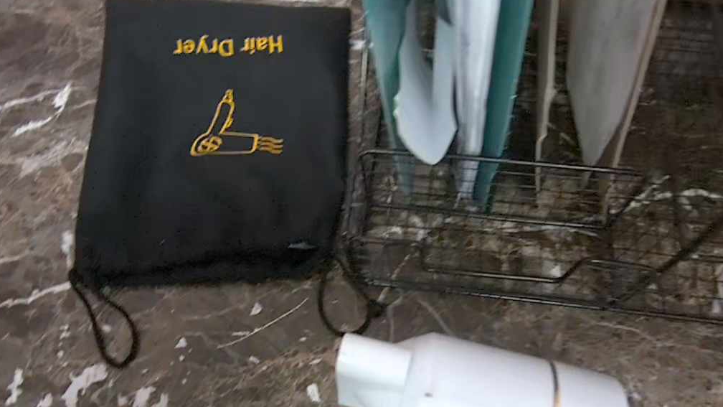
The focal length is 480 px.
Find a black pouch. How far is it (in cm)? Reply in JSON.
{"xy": [214, 169], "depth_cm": 37.3}
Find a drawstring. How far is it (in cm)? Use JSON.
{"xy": [76, 277], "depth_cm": 33.7}
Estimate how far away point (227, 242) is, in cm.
34.2
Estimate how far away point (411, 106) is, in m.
0.27
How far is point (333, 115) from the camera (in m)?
0.39
